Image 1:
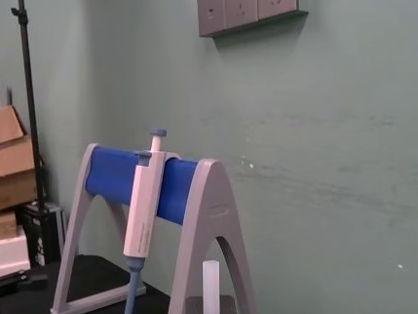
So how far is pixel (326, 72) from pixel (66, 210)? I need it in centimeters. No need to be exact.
It comes to 137 cm.
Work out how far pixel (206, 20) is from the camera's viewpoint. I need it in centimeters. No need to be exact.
84 cm from the camera.
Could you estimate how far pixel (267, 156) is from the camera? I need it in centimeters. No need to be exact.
Maybe 80 cm.
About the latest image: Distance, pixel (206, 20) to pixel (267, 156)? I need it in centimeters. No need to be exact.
Best guess: 32 cm.
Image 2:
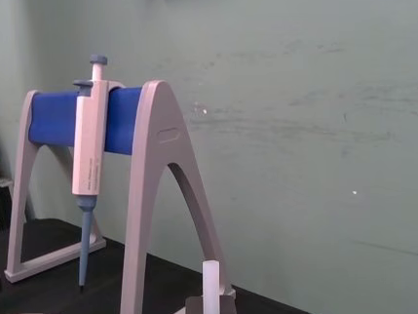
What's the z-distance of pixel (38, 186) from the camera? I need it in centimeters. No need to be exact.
Roughly 155 cm.
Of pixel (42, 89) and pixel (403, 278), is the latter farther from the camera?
No
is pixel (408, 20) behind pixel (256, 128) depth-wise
No
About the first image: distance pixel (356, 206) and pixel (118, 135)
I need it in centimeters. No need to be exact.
~82 cm
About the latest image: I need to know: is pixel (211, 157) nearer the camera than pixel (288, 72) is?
No
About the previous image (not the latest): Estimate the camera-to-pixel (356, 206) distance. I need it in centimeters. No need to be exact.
67 cm from the camera.
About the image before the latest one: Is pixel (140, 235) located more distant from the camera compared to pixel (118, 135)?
No
